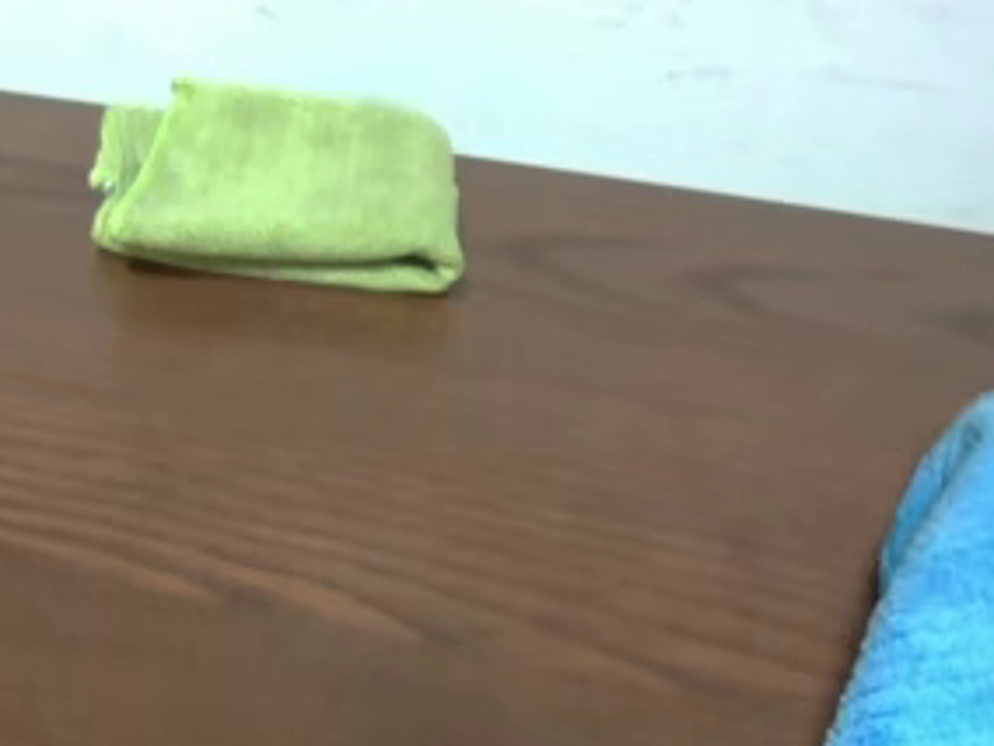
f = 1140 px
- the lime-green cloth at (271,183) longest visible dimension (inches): 6
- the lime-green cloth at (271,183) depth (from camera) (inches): 19
